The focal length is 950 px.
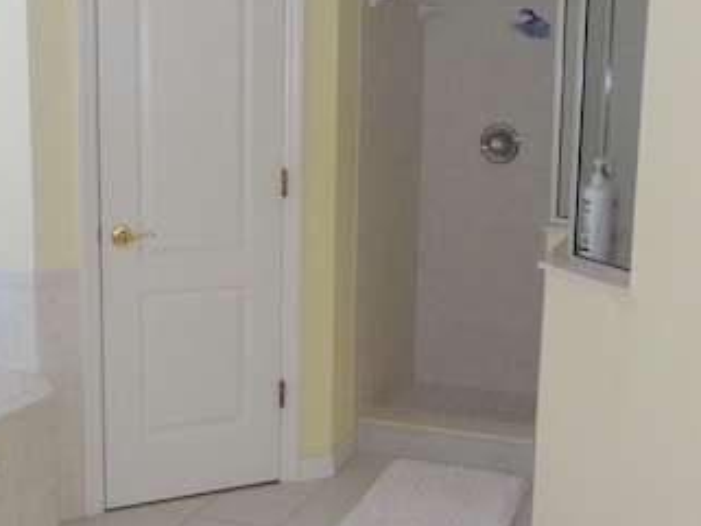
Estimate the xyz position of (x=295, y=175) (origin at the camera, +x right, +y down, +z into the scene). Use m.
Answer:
(-0.19, -0.30, 3.30)

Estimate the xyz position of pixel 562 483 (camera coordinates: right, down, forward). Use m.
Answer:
(0.61, 0.64, 2.74)

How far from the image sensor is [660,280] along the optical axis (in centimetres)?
230

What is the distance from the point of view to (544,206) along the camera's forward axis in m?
4.27

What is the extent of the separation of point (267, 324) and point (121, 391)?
541 millimetres

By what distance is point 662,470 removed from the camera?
2.34 metres

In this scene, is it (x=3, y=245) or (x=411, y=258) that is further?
(x=411, y=258)

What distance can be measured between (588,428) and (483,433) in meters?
1.10

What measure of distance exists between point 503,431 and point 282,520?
39.3 inches

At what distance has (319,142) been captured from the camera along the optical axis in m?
3.33

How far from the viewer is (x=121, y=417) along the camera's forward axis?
3182 millimetres

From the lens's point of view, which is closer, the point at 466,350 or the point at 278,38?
the point at 278,38

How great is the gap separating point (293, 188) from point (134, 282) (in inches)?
24.6

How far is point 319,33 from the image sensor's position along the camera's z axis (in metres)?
3.26

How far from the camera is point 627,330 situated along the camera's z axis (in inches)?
95.7

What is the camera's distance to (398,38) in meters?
3.94

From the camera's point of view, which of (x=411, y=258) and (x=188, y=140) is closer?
(x=188, y=140)

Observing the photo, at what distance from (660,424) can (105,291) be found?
5.74ft

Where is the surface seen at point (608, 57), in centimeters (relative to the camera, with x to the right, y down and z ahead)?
(78, -62, 281)

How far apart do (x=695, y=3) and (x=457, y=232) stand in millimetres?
2340

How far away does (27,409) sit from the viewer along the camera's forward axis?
110 inches
